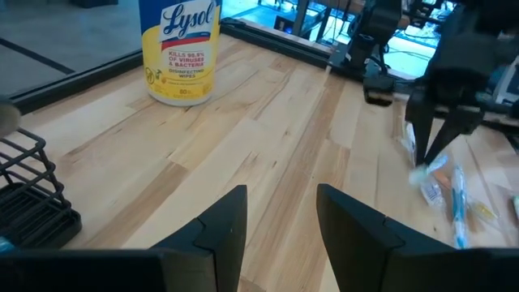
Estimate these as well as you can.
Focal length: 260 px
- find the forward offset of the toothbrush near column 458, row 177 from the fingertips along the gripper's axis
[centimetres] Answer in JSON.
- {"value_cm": 27.8}
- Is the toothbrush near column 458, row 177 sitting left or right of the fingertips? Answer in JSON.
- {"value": "right"}
